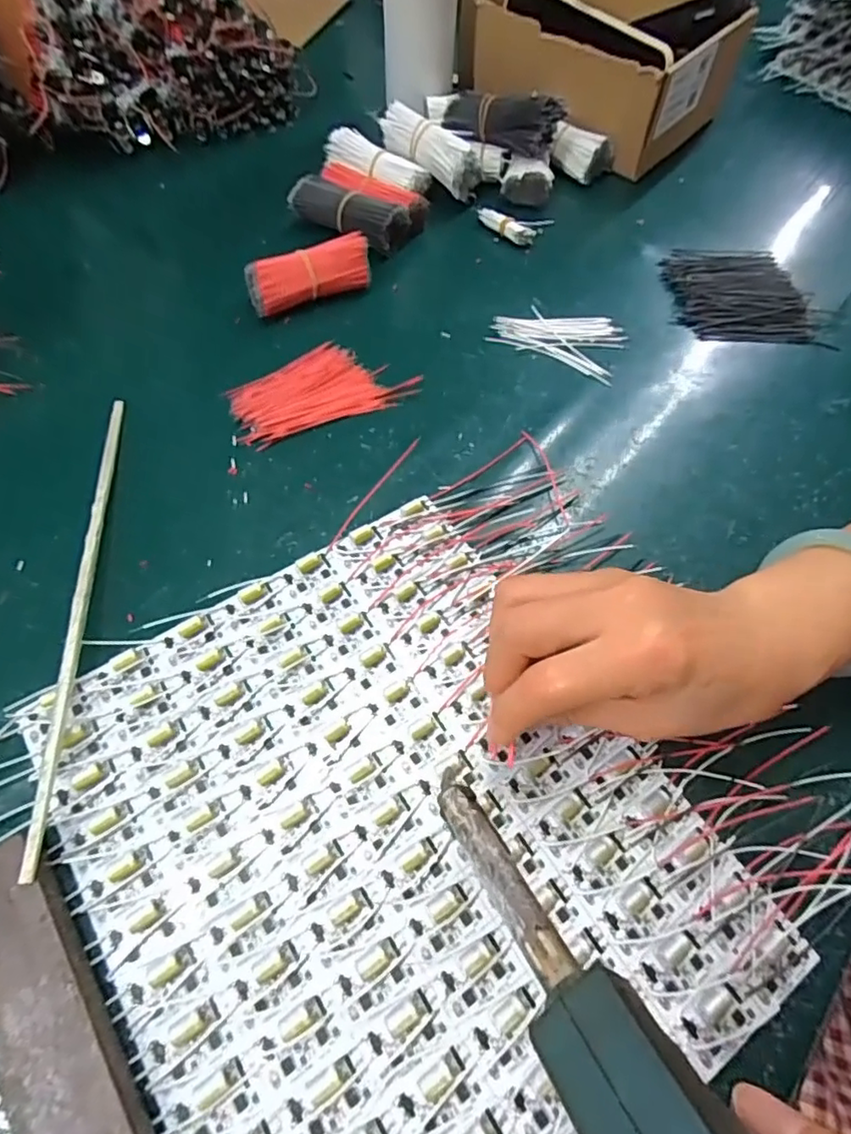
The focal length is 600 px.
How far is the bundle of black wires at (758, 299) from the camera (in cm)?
46.0
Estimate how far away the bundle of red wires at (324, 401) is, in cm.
41.1
